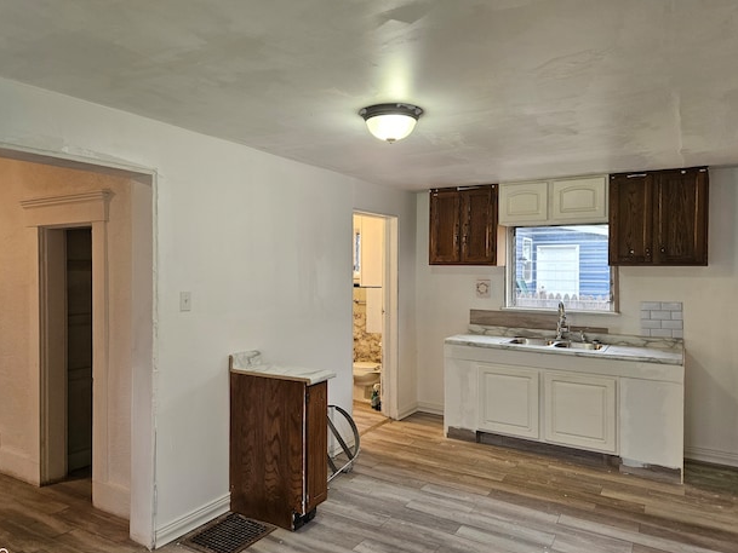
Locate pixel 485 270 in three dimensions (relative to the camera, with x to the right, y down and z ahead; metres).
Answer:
(1.15, -0.06, 5.09)

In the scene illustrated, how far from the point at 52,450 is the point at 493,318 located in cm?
382

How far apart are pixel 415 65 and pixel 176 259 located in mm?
1704

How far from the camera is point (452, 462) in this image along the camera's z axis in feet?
13.2

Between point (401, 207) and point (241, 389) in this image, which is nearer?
point (241, 389)

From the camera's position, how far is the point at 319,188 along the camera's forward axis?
397 cm

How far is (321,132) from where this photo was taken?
2924mm

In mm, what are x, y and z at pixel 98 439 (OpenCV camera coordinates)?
(-1727, 1045, 3238)

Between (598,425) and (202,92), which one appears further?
(598,425)

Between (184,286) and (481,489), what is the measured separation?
2405 millimetres

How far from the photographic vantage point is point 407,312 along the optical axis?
5.30m

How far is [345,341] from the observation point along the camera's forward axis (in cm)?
432

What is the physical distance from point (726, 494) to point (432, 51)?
11.7 ft

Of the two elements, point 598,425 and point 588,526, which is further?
point 598,425

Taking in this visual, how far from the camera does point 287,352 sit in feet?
12.1

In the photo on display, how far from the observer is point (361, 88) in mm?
2208

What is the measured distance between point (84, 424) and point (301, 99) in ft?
10.2

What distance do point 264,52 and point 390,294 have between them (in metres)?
3.48

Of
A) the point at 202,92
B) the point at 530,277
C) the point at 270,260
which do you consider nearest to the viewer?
the point at 202,92

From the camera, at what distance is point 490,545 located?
2.82 m

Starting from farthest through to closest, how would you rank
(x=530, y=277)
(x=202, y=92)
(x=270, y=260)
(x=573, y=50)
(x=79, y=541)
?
(x=530, y=277)
(x=270, y=260)
(x=79, y=541)
(x=202, y=92)
(x=573, y=50)

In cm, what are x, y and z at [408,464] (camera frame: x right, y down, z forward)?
(31, 147, 400)

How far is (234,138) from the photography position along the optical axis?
10.2ft
